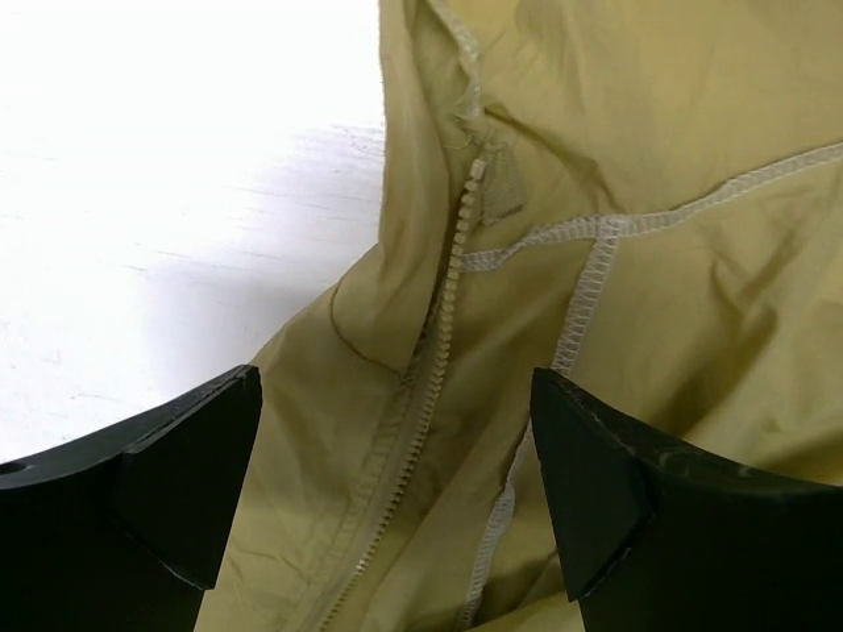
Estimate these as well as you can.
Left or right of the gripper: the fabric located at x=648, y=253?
Right, I think.

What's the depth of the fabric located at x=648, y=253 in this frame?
14.8cm.

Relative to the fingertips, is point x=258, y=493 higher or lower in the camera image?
Point x=258, y=493 is lower in the camera image.

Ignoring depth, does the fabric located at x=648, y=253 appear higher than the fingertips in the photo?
Yes.

